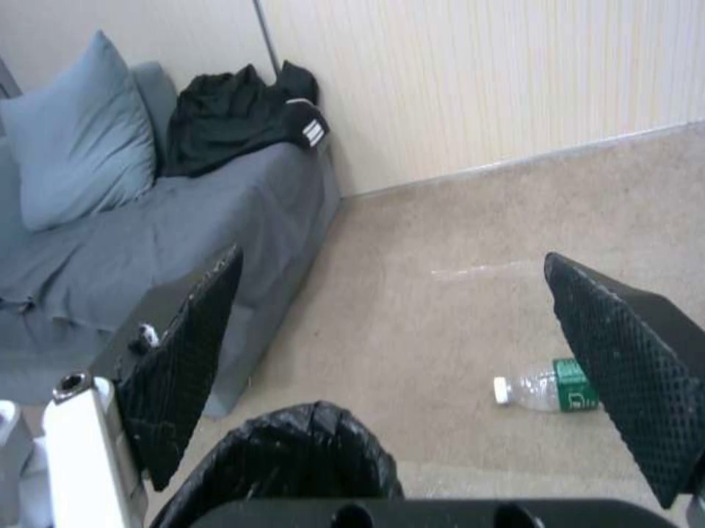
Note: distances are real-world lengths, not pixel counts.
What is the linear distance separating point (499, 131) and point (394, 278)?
48.7 centimetres

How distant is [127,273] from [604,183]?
1.069m

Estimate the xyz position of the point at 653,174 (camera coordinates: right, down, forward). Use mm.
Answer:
(689, -161, 815)

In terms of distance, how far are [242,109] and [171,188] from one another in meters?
0.283

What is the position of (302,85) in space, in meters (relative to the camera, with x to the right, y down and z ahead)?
(-0.158, -0.438, 1.145)

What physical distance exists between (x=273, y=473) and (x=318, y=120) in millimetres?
899

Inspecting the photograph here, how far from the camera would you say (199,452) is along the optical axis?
745 mm

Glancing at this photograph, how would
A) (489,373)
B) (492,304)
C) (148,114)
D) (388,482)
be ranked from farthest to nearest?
1. (148,114)
2. (492,304)
3. (489,373)
4. (388,482)

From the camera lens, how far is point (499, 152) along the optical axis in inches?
42.66

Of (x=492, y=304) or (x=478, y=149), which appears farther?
(x=478, y=149)

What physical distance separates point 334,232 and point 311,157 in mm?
202

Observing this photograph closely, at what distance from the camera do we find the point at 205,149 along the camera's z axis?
3.604 feet

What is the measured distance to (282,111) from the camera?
1097 mm

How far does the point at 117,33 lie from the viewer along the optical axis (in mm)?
1313

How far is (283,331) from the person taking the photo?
0.915 metres

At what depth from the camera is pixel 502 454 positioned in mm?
519

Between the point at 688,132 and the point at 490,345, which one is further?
the point at 688,132

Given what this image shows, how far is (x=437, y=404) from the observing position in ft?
2.015

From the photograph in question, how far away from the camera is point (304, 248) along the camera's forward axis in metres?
1.013

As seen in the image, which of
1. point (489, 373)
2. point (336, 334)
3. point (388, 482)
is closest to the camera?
point (388, 482)

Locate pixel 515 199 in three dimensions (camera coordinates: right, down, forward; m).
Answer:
(0.428, -0.133, 0.937)

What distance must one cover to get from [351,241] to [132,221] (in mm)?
610

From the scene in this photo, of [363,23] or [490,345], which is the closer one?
[490,345]
